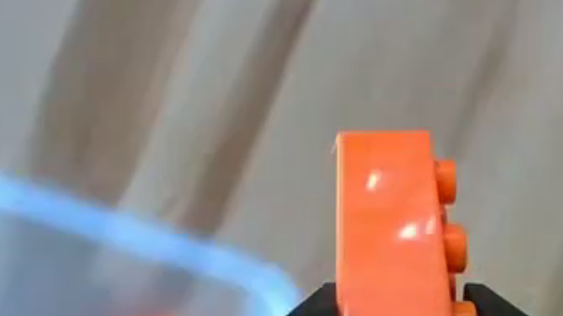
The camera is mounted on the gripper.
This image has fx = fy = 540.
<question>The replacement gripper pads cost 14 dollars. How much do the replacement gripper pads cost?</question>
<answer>14 dollars</answer>
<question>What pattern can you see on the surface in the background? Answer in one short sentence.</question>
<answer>It has blurry, wood-like streaks running diagonally in lighter and darker tones.</answer>
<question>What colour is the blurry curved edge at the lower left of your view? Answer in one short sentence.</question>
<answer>The blurry curved edge is light blue.</answer>
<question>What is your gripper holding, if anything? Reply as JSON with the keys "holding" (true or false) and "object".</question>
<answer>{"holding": true, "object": "orange-red toy building block with round studs"}</answer>
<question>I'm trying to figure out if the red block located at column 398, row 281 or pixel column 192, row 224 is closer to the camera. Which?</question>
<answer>the red block located at column 398, row 281</answer>
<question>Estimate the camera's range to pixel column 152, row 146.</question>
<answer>9.9 inches</answer>
